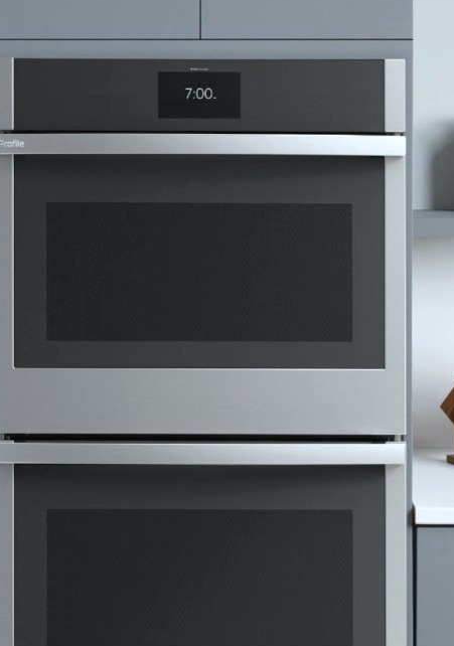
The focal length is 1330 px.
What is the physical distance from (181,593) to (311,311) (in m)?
0.51

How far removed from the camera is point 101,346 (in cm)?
216

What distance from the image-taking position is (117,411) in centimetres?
215

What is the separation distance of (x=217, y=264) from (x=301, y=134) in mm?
247

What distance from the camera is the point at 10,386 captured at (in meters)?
2.15

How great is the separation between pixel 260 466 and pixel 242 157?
50 centimetres

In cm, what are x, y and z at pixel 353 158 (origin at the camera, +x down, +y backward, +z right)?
(-26, -216, 20)

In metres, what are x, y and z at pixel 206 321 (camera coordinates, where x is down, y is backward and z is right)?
(0.00, -2.17, -0.03)

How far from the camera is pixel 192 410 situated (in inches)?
84.9

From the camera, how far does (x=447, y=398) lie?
2.64m

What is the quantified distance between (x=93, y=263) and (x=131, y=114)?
0.81 feet

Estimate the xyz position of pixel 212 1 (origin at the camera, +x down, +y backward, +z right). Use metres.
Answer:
(-0.52, -2.18, -0.02)

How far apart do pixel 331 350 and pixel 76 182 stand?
0.50m

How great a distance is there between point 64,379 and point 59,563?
31 cm

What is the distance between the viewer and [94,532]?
7.12ft

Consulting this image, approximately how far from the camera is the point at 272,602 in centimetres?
218

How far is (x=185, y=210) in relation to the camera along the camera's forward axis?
2.16 m

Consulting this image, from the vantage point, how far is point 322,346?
7.13ft
